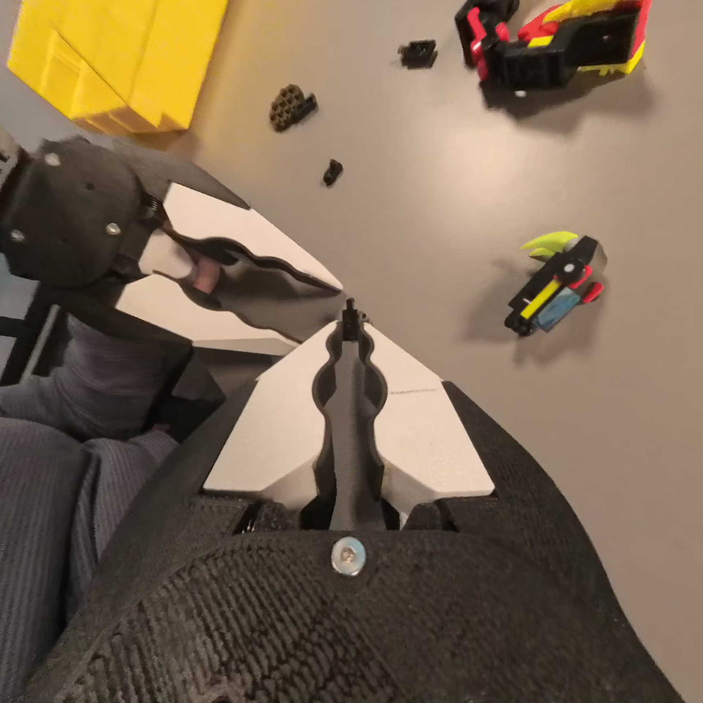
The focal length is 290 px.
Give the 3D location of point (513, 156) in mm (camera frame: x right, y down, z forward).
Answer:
(75, -90, 136)

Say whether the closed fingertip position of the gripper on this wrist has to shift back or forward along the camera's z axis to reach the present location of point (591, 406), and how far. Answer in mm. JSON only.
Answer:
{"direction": "back", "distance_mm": 42}

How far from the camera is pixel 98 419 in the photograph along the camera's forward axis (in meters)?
0.316

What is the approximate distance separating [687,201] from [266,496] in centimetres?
16.5

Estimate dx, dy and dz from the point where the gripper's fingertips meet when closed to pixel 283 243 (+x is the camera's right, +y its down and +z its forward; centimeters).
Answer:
(-3.6, -4.5, 0.6)

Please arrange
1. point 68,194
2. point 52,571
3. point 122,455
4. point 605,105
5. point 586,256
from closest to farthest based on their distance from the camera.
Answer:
point 586,256 → point 605,105 → point 68,194 → point 52,571 → point 122,455

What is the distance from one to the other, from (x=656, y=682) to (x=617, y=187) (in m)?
0.146

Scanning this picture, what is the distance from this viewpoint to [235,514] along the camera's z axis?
0.197ft

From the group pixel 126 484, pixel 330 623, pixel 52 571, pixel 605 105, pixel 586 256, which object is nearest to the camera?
pixel 330 623

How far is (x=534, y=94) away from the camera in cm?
13.4

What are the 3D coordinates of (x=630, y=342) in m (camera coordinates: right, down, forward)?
(0.102, -0.003, 0.107)

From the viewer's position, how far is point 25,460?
0.206m

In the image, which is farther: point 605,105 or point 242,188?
point 242,188

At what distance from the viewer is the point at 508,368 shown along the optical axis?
5.01 inches

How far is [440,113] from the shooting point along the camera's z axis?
0.158 metres

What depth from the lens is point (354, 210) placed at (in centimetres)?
18.1

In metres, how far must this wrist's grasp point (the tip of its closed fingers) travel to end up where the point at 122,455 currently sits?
0.246

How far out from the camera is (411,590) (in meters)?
0.046

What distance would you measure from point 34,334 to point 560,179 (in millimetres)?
1907

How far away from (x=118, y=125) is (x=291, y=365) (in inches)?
15.28

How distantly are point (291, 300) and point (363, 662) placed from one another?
0.182 meters

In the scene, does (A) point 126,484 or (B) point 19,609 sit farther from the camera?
(A) point 126,484

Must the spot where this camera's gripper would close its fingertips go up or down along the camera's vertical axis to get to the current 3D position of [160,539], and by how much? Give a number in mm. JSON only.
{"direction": "down", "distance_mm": 49}

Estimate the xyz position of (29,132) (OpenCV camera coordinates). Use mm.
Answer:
(-1945, -1323, 1783)

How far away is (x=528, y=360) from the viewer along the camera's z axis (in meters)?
0.124

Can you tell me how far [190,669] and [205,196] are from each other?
0.580 feet

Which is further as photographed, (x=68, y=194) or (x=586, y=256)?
(x=68, y=194)
